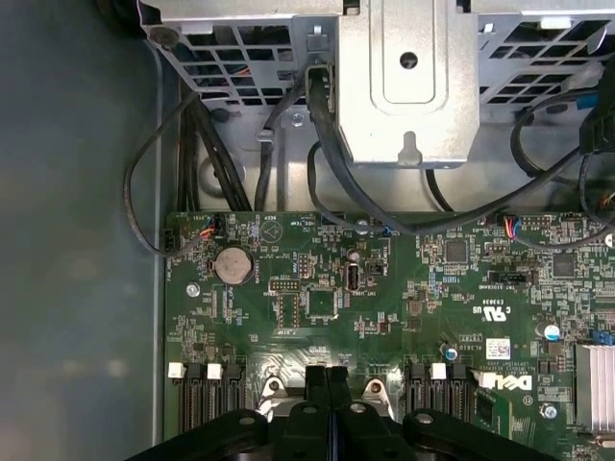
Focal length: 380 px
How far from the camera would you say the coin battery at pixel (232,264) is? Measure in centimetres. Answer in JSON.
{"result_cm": 20.8}

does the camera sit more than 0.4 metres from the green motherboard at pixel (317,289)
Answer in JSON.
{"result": false}

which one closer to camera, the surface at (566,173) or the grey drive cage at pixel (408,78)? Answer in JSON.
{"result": "grey drive cage at pixel (408,78)"}

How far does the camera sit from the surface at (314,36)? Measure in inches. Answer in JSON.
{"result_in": 5.8}

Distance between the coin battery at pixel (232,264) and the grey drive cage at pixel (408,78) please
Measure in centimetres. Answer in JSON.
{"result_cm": 12.9}

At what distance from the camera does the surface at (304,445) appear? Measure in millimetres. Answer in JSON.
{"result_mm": 92}

